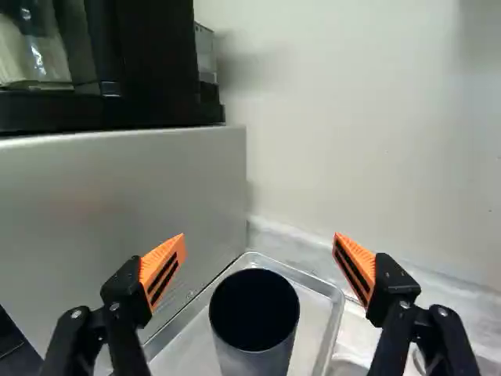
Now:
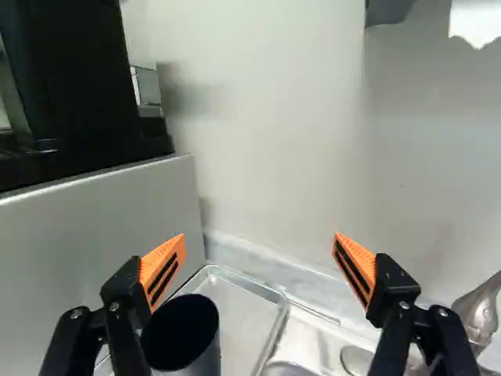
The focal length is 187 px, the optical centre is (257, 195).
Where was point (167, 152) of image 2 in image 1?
[218, 121]
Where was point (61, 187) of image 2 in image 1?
[124, 134]
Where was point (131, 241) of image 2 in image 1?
[184, 211]
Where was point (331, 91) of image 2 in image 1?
[418, 44]
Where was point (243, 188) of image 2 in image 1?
[293, 167]
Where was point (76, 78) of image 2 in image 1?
[142, 20]
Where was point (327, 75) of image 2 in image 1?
[414, 26]
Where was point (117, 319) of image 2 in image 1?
on the gripper
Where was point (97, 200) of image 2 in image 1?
[157, 157]
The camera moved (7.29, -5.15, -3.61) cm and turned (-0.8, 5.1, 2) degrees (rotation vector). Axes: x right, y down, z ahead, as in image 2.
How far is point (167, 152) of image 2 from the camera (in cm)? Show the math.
In image 1: (218, 121)
Lens distortion: small
Corrected for the turn = (218, 121) rotated by (0.8, -5.1, -2) degrees = (197, 118)
Shift in y = 118 - 152 = -34 px
Pixels from centre = 118 - 195 = -77 px
Depth = (focal length · move down - pixels from centre · move ahead) / shift = (187 · (-5.15) - (-77) · (-3.61)) / (-34) = (-963.05 - 277.97) / (-34) = -1241.02 / (-34) = 36.5 cm
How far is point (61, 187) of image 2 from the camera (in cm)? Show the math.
In image 1: (124, 134)
Lens distortion: small
Corrected for the turn = (124, 134) rotated by (0.8, -5.1, -2) degrees = (94, 132)
Shift in y = 132 - 187 = -55 px
Pixels from centre = 132 - 195 = -63 px
Depth = (focal length · move down - pixels from centre · move ahead) / shift = (187 · (-5.15) - (-63) · (-3.61)) / (-55) = (-963.05 - 227.43) / (-55) = -1190.48 / (-55) = 21.6 cm
